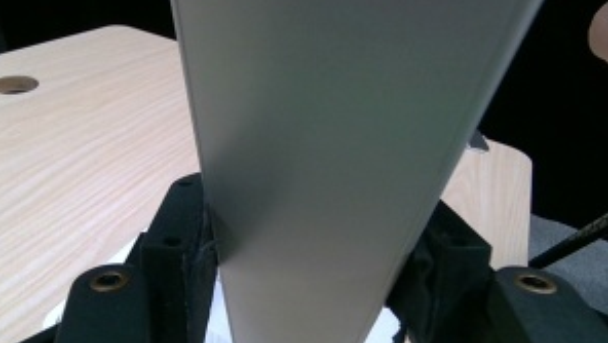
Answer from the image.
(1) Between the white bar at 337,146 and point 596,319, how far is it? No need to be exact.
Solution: 2 inches
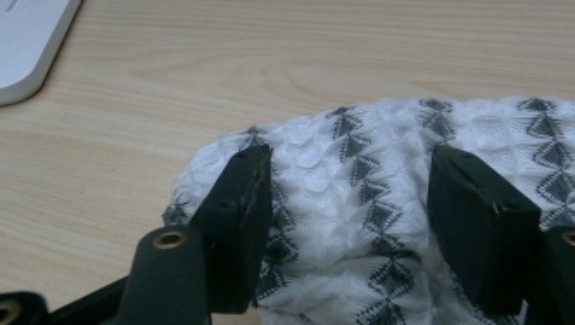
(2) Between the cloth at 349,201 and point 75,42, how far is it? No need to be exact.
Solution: 10 inches
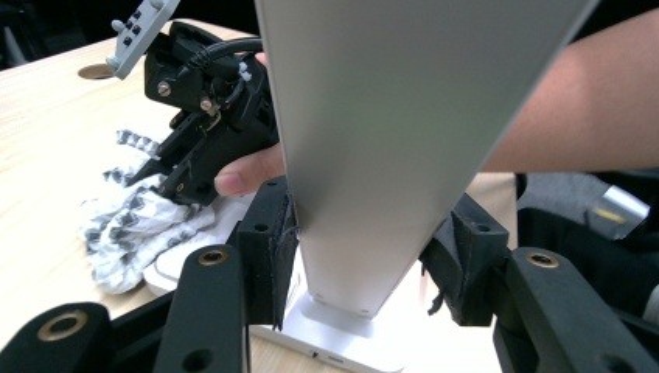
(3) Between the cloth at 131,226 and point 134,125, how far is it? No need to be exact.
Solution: 8 inches
